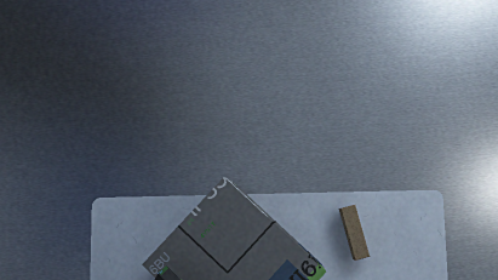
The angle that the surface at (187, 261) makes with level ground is 0 deg.
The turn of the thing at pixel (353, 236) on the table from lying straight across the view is 76 deg.
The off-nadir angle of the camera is 11 deg.
